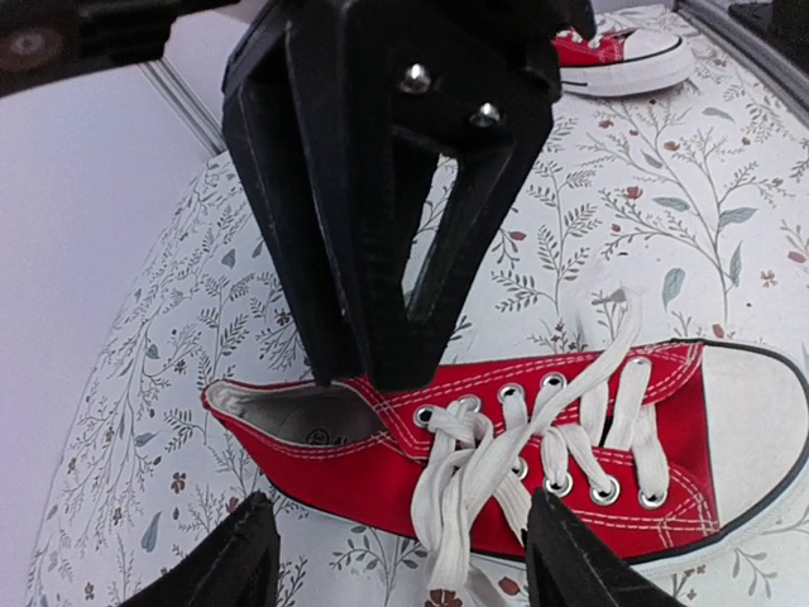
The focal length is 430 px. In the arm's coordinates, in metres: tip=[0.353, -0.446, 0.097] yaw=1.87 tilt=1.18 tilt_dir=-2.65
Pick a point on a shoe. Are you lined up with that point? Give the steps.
Shoe: at (630, 62)
Where the gripper would land if it went straight down: (431, 526)
Gap right in the picture ≈ 0.161 m
Gap up in the picture ≈ 0.280 m
Picture right, in the arm's axes = (cos(yaw), sin(yaw)) = (cos(1.87), sin(1.87)) = (-0.295, 0.956)
Picture up, in the arm's axes = (-sin(yaw), cos(yaw)) = (-0.956, -0.295)
Move = gap right × picture right + gap up × picture up = 0.161 × (-0.295, 0.956) + 0.280 × (-0.956, -0.295) = (-0.315, 0.071) m
New position = tip + move = (0.353, -0.446) + (-0.315, 0.071) = (0.038, -0.375) m
Length of the move = √((-0.315)² + 0.071²) = 0.323 m
Lined up (within 0.02 m)? 0.323 ≥ 0.02, so no
